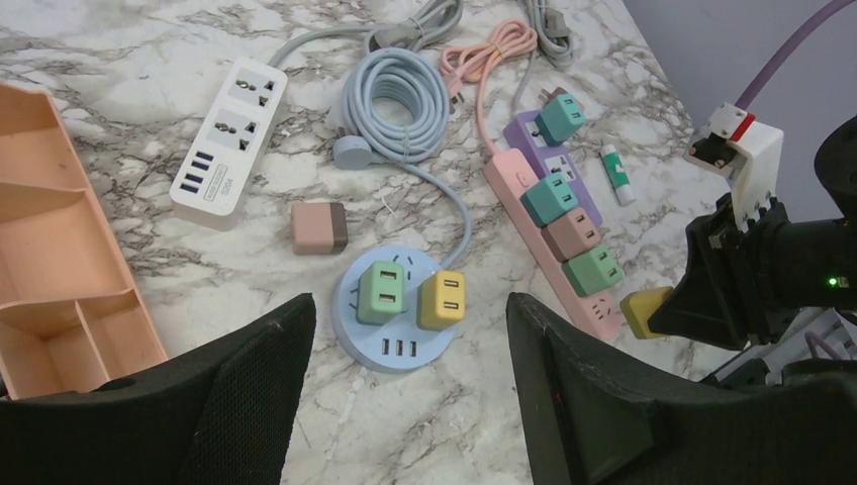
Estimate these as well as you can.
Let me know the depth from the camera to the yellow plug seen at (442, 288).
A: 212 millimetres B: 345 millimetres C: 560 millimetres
B
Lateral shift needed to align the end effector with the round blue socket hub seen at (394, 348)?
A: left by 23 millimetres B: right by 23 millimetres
A
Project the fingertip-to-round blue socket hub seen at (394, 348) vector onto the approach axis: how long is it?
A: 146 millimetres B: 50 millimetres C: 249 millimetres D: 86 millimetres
D
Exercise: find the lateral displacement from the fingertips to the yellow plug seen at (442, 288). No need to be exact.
right by 16 millimetres
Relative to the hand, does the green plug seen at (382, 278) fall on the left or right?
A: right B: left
B
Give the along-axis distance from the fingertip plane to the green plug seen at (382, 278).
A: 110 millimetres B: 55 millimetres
A
